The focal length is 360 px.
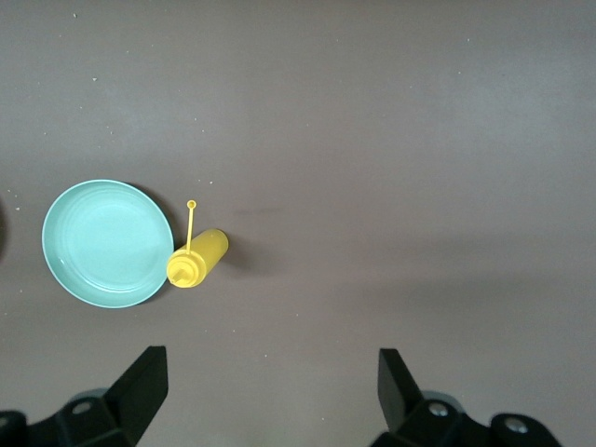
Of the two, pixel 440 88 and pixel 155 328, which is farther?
pixel 155 328

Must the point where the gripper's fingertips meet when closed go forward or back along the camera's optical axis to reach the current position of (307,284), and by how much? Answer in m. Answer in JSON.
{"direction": "forward", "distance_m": 0.408}

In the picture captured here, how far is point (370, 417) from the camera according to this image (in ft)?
2.006

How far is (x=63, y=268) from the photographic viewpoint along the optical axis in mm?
555

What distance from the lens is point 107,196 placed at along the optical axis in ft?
1.780

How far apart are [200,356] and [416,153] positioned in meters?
0.473

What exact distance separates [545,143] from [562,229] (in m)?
0.137

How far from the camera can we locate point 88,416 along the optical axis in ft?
0.330

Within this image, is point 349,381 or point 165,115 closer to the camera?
point 165,115

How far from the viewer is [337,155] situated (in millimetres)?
538

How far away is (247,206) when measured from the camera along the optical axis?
1.809 ft

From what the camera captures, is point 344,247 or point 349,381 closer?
point 344,247

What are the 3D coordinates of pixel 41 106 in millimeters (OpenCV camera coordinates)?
(-384, -176, 529)

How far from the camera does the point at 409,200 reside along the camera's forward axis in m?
0.548

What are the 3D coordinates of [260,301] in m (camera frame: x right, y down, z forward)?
(-0.064, 0.122, 0.577)

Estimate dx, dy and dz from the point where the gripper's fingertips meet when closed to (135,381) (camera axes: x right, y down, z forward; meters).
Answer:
(-0.045, -0.007, -0.043)

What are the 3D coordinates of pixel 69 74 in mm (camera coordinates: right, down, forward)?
(-338, -220, 522)

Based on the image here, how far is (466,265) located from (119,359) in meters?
0.586

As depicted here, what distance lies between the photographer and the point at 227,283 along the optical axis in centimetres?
57.3

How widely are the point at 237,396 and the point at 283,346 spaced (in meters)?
0.120

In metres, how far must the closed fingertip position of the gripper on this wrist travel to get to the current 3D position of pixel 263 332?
0.441

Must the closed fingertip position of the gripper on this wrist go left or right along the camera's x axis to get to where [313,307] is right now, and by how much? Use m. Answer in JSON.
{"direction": "right", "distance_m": 0.032}

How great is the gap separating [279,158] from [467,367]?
0.459 metres

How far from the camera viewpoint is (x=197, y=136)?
0.535 meters

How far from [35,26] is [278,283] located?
0.514m
